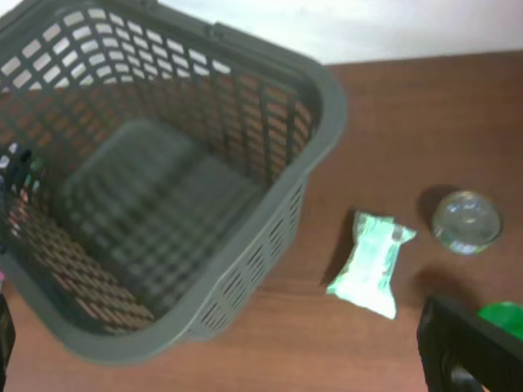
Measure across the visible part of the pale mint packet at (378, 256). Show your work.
Actual size ≈ 11.7 cm
Edge pixels: (359, 306), (393, 221)
Size in the image = √((393 - 359)² + (306 - 221)²) = 92 px
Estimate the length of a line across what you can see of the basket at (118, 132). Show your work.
Actual size ≈ 30.3 cm
Edge pixels: (0, 267), (262, 41)
Size in the image = √((262 - 0)² + (267 - 41)²) = 346 px
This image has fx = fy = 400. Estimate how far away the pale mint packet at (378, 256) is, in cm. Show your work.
Depth = focal length × actual size / size in the image = 400 × 11.7 / 92 = 50.9 cm
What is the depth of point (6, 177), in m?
0.553
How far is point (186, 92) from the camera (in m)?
0.545
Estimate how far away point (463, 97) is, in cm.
63.2
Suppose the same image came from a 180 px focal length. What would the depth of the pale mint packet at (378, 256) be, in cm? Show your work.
Depth = focal length × actual size / size in the image = 180 × 11.7 / 92 = 22.9 cm
